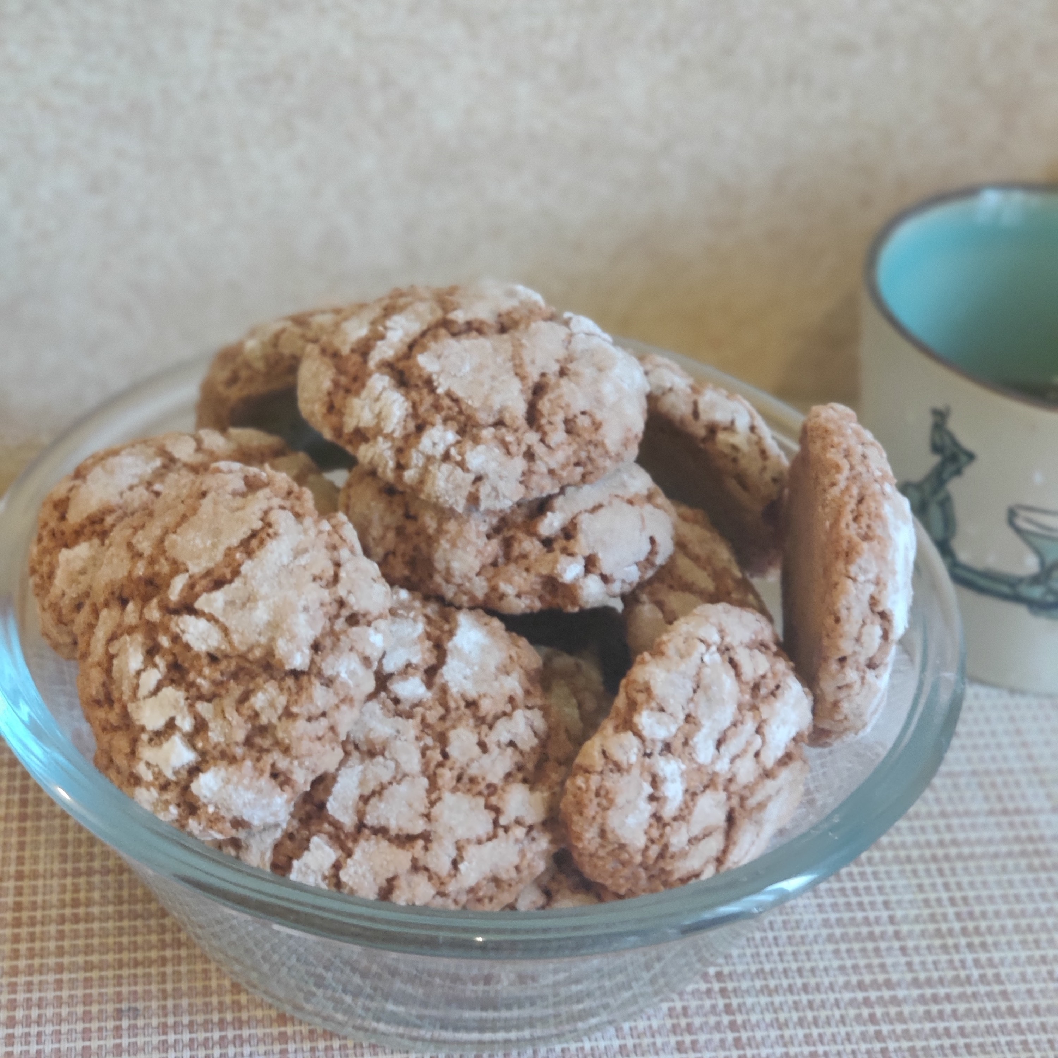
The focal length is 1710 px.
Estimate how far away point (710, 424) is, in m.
0.328
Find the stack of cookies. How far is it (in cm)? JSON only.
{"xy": [475, 606], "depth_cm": 31.1}
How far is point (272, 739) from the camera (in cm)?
28.4
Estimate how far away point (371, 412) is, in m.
0.303
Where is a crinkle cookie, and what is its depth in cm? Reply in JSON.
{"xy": [230, 650], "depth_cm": 28.7}
